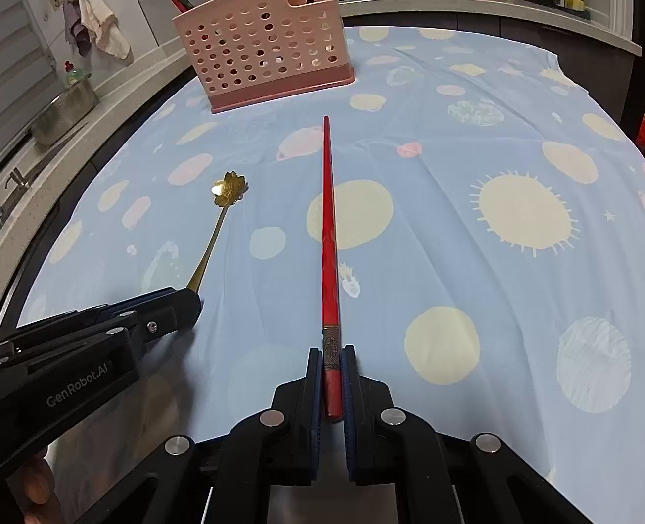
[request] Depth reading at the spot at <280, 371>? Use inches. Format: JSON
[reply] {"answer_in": 5.0}
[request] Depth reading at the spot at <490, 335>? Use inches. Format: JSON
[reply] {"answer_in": 4.5}
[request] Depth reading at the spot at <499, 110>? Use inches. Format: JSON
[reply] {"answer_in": 8.7}
